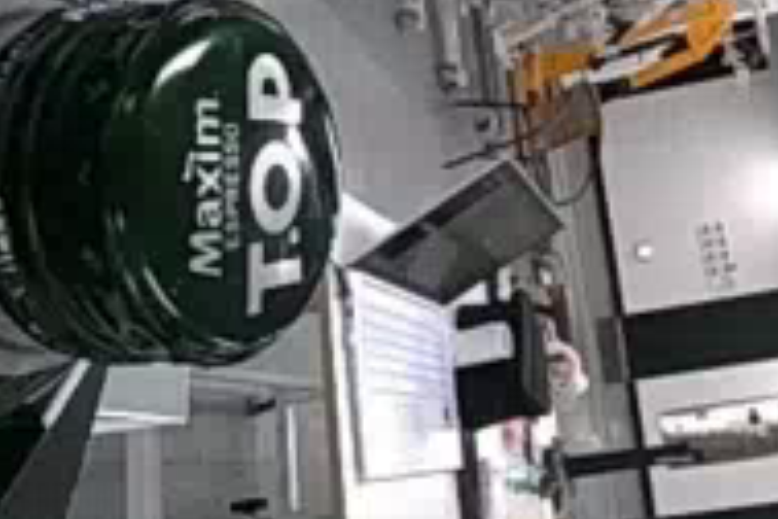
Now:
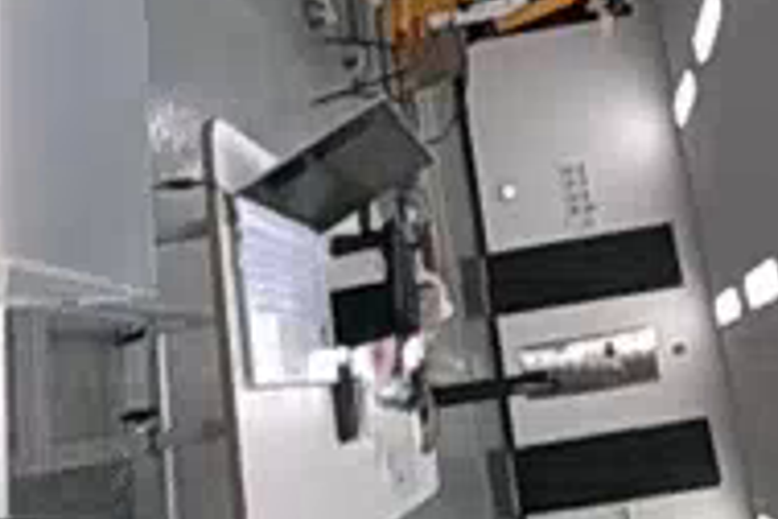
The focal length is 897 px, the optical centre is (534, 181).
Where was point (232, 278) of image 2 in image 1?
[342, 357]
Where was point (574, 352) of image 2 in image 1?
[716, 418]
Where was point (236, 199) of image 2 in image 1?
[348, 272]
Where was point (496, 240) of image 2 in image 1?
[632, 301]
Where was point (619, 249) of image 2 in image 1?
[762, 311]
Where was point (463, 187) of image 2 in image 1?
[598, 246]
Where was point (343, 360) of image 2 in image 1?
[468, 443]
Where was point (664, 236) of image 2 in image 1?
out of view
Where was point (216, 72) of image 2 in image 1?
[349, 137]
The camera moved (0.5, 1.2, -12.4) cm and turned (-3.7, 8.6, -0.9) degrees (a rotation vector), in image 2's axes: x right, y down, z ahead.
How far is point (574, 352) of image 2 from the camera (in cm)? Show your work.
In image 1: (716, 418)
Lens distortion: small
With the camera's turn undone = (716, 418) rotated by (3.7, -8.6, 0.9) degrees = (574, 355)
Parallax in y = 355 - 352 = 3 px, too small to triangulate
Depth ≈ 687.3 cm
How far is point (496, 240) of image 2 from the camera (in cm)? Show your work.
In image 1: (632, 301)
Lens distortion: small
With the camera's turn undone = (632, 301) rotated by (3.7, -8.6, 0.9) degrees = (495, 242)
Parallax in y = 242 - 240 = 2 px, too small to triangulate
Depth ≈ 682.5 cm
